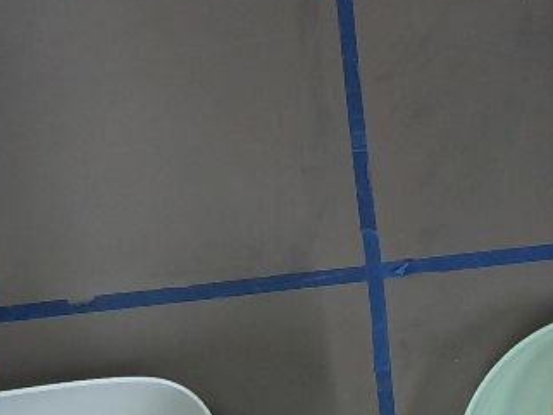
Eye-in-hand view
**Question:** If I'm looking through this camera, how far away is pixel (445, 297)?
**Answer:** ~49.9 cm

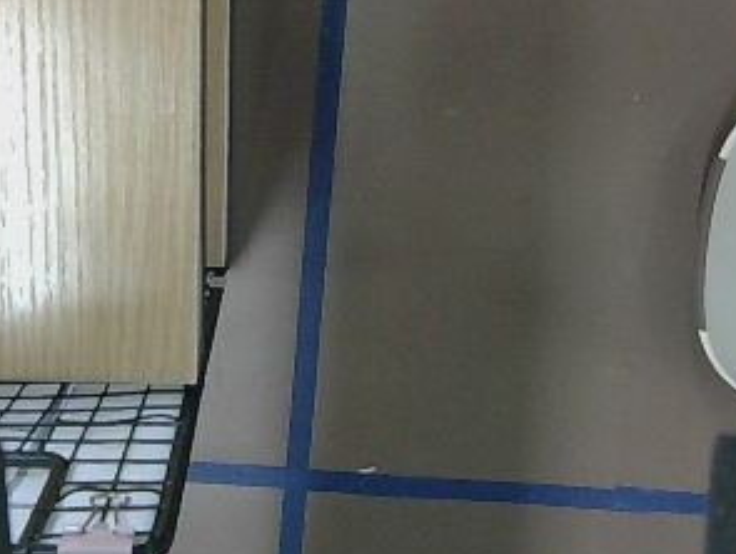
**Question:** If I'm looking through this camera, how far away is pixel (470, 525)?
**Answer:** ~50.8 cm

